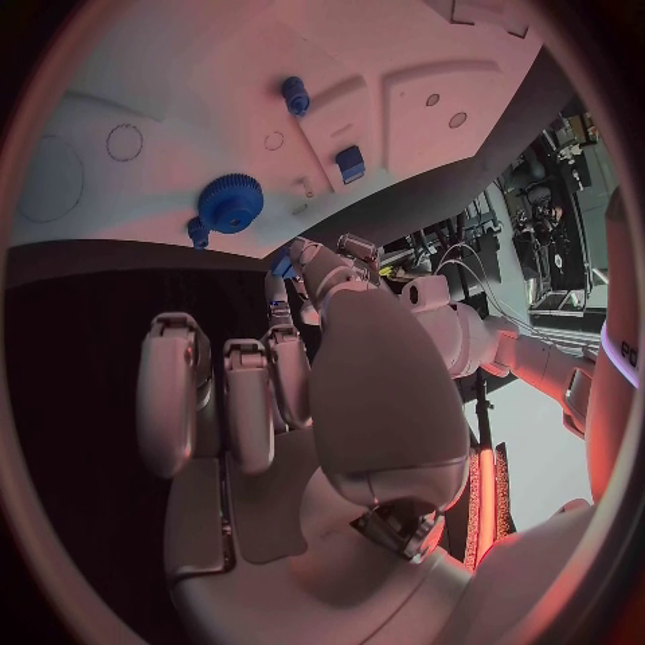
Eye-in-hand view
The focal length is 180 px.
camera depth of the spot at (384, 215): 338 millimetres
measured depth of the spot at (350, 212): 278 millimetres
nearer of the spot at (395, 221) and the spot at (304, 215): The spot at (304, 215)
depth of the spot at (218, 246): 210 millimetres
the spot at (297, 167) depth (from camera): 142 millimetres
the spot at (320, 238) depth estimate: 344 millimetres
